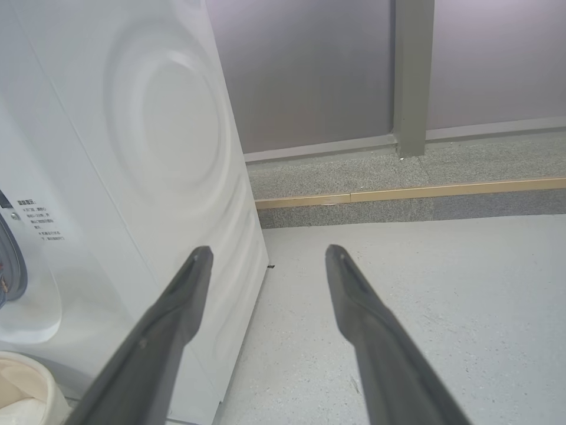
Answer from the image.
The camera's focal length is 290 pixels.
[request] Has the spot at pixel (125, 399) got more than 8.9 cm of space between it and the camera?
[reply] nope
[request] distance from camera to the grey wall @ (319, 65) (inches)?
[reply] about 39.3 in
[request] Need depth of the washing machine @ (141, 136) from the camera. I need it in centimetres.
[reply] about 35.1 cm
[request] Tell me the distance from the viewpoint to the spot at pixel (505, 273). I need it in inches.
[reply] about 27.3 in
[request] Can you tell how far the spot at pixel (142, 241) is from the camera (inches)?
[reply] about 13.8 in
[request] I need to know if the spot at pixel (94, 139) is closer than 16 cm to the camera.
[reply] nope
